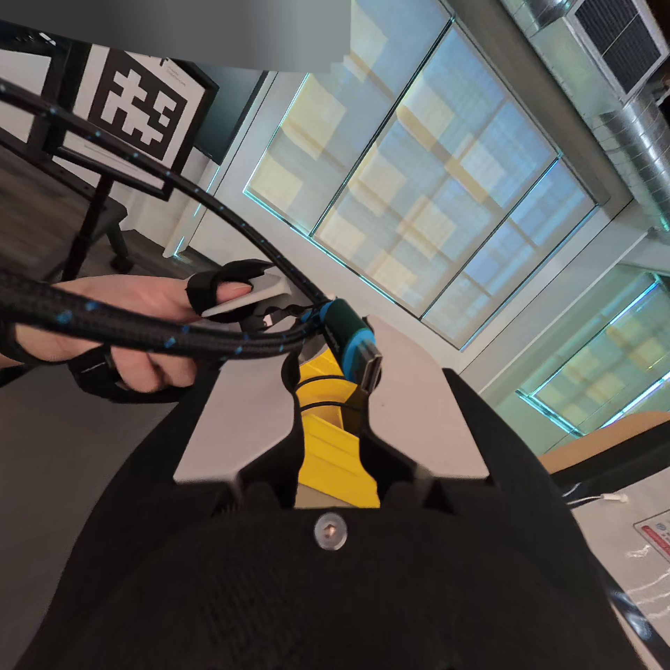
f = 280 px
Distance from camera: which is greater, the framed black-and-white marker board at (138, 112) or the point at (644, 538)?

The framed black-and-white marker board at (138, 112) is further.

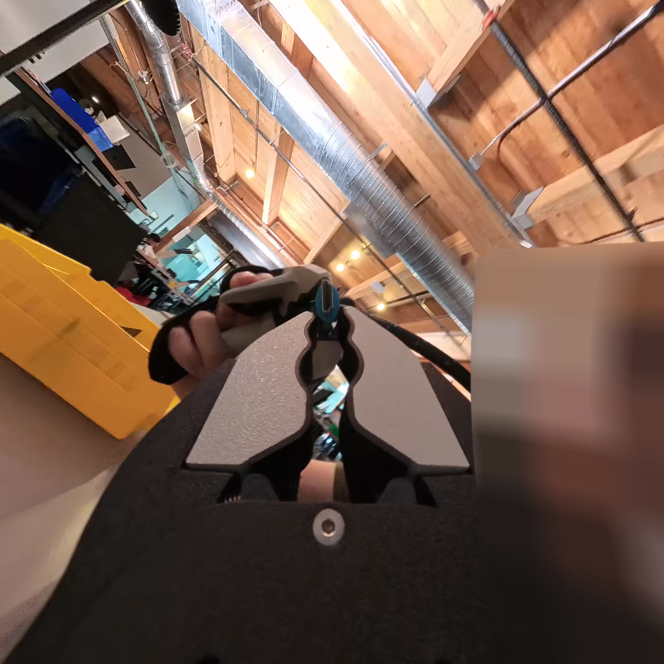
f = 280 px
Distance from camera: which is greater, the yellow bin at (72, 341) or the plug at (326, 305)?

The yellow bin is further.

